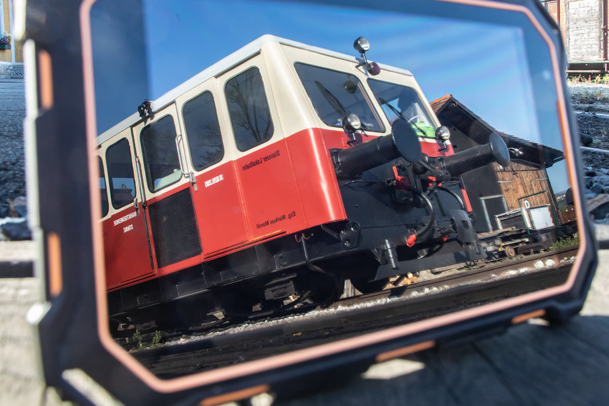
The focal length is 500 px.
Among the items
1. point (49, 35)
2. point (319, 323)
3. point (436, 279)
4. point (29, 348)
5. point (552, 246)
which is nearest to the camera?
point (49, 35)

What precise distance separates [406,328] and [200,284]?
364cm

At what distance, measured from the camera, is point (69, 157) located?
137 centimetres

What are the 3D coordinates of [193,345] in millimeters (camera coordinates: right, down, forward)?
(-876, 1131, 4082)

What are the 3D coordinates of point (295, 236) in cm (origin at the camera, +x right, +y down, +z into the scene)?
(-7, 28, 426)

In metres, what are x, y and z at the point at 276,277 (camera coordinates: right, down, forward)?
(-0.25, 0.67, 4.56)

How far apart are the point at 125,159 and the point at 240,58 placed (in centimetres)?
206

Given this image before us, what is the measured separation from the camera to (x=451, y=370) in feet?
5.66

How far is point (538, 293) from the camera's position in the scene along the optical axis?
1845 millimetres

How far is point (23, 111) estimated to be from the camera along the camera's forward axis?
34.0 ft

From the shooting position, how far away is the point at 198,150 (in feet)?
16.9

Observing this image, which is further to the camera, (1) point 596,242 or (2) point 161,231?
(2) point 161,231

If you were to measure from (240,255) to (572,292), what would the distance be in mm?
3231

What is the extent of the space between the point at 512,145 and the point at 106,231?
15.7ft

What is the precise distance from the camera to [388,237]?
4487mm

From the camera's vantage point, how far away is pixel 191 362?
116 inches

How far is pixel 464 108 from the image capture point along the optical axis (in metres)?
7.65

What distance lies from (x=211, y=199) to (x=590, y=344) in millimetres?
3734

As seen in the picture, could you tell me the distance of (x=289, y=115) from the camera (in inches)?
176

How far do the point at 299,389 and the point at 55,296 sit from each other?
72cm

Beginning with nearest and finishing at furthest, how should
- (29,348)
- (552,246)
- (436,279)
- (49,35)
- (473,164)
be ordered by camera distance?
(49,35), (29,348), (473,164), (436,279), (552,246)

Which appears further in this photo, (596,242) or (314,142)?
(314,142)

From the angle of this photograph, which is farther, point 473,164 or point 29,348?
point 473,164
